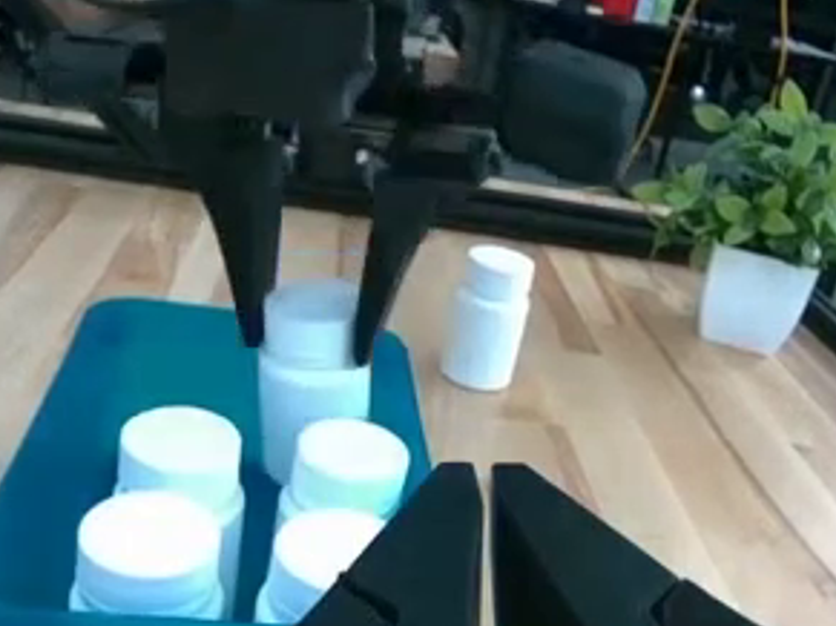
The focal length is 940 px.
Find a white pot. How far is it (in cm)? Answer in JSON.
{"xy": [754, 297], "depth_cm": 59.1}
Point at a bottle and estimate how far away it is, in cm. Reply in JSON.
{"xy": [498, 274], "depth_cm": 47.7}
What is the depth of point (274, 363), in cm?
32.2
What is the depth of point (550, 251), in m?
0.732
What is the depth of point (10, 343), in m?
0.455
